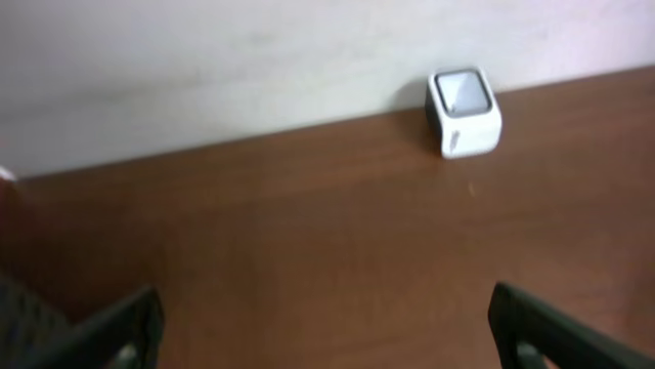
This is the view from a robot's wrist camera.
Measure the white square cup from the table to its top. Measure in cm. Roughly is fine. 9 cm
